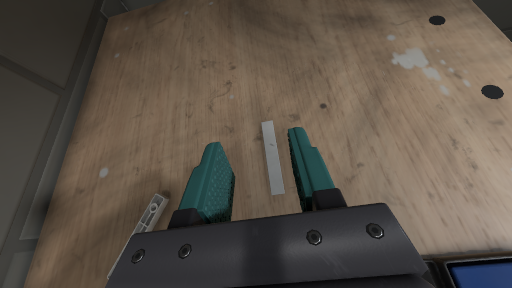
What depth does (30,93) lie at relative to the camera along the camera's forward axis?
257mm

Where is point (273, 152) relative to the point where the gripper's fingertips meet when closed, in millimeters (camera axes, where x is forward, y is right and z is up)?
(85, 19, -2)

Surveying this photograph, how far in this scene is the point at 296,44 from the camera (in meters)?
0.276

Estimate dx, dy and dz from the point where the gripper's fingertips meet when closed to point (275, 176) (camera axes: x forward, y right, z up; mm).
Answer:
(74, 20, -28)

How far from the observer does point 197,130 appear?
9.90 inches

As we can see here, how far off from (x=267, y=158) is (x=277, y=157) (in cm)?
1.2

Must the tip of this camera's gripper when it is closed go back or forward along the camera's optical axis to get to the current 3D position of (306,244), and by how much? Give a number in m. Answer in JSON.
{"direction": "back", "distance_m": 0.076}

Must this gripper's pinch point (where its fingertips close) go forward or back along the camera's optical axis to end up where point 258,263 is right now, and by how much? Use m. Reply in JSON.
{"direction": "back", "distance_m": 0.077}

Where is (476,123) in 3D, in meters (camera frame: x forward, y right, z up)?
(0.189, 0.230, 0.021)

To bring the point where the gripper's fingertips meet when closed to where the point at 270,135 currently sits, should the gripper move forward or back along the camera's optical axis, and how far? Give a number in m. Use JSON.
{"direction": "forward", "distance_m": 0.094}

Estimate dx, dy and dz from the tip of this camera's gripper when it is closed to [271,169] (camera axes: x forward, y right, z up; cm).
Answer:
(7.8, 1.6, -2.1)

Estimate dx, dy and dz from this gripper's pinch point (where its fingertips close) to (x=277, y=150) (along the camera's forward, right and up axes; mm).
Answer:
(85, 24, 1)

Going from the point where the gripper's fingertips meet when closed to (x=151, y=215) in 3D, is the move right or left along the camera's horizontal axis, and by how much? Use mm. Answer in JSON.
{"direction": "left", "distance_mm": 120}

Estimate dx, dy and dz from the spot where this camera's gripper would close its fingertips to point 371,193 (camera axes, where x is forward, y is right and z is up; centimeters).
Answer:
(5.3, 11.5, -4.2)

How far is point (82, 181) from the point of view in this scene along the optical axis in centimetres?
25.6

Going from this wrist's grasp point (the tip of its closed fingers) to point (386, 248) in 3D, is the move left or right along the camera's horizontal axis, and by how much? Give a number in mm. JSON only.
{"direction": "right", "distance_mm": 34}

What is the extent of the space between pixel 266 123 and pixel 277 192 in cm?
8.7

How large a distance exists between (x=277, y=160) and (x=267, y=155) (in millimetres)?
13

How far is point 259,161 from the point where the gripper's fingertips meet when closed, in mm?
88

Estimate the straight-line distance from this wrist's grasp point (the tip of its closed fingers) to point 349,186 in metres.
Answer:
0.118
